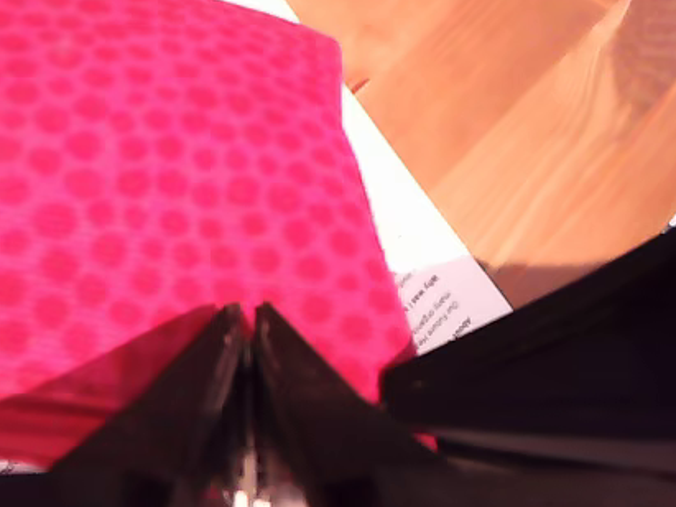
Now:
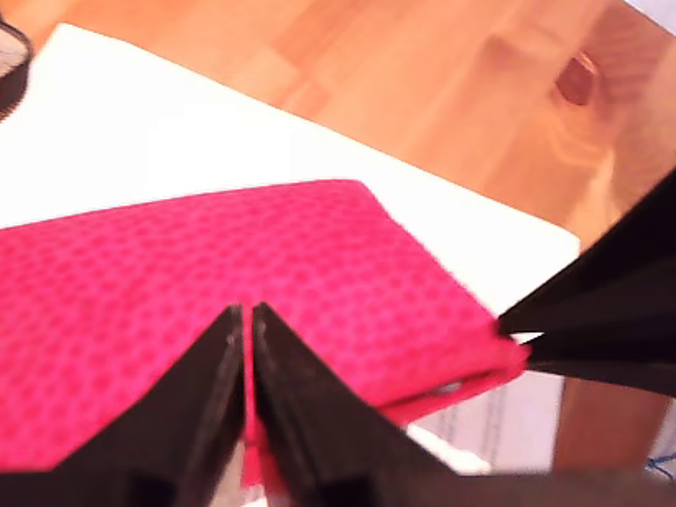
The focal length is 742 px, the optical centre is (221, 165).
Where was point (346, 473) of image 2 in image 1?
on the gripper
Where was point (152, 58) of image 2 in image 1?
out of view
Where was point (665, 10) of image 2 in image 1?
out of view
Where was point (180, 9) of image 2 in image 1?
out of view
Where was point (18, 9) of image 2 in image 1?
out of view
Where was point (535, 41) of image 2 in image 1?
out of view
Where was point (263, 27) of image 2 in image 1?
out of view
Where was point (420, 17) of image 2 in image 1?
out of view
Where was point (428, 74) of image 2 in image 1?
out of view
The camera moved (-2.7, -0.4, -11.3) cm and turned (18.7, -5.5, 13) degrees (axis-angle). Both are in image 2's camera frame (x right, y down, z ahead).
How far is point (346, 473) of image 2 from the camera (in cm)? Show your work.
Match in image 1: it moves with the camera, so can't triangulate
Depth by eye ≈ 7.7 cm
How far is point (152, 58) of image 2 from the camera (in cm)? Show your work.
Match in image 1: out of view, so can't triangulate
Depth by eye ≈ 39.4 cm
